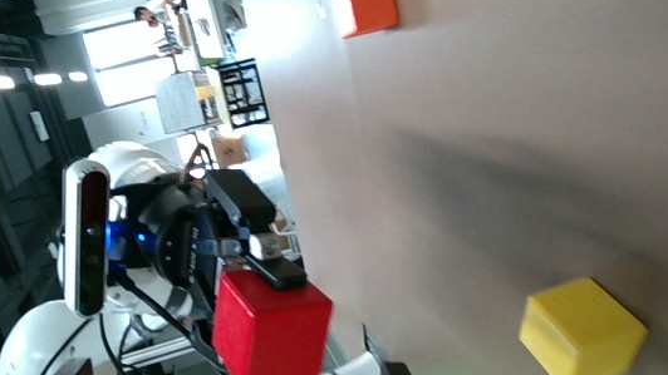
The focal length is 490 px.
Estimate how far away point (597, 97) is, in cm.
29.4
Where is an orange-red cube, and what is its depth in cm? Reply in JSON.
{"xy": [368, 6], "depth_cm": 50.5}
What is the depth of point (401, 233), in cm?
67.7
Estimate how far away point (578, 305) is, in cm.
32.2
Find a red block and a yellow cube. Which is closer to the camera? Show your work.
Red block: pixel (269, 329), depth ≈ 21.8 cm
Yellow cube: pixel (579, 332), depth ≈ 30.5 cm
Compare the depths: 21.8 < 30.5
Answer: red block
